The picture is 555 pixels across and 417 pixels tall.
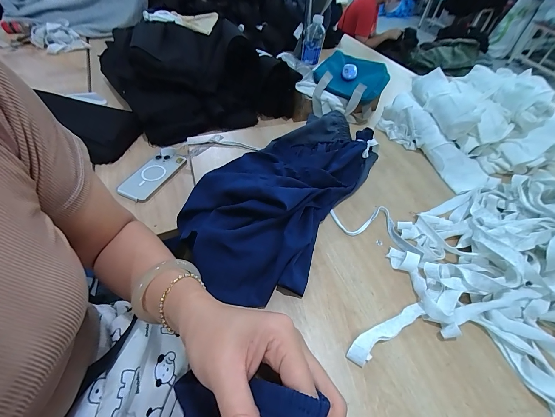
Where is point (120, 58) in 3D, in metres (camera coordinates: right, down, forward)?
(-0.440, -0.417, 0.721)

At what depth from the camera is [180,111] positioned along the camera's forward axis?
666mm

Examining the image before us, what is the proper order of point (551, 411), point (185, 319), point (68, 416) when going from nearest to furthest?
point (185, 319), point (68, 416), point (551, 411)

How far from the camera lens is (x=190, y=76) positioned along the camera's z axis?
65.9 cm

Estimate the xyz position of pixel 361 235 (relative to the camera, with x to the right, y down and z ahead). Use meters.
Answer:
(0.159, 0.051, 0.485)

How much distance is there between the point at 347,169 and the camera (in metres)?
0.523

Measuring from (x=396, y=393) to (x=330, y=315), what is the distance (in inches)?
4.76

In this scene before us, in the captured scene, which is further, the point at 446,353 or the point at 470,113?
the point at 470,113

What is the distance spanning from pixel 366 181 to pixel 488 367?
1.224 feet

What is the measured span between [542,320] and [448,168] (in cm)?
33.3

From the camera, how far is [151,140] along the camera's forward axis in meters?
0.700

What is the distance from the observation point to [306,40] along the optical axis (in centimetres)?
90.0

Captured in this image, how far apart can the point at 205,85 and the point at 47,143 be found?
0.540 meters

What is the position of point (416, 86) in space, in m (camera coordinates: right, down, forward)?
(0.395, -0.347, 0.735)

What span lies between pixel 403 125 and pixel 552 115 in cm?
29.2

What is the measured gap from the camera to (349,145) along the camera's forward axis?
0.565 m

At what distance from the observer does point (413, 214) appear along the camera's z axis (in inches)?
20.53

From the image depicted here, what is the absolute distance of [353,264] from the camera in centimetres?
45.0

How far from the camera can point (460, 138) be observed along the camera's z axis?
609mm

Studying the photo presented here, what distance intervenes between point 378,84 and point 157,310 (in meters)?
0.732

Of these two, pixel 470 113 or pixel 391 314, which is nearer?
pixel 391 314

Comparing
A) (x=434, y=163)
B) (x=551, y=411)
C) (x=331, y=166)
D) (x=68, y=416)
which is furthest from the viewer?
(x=434, y=163)
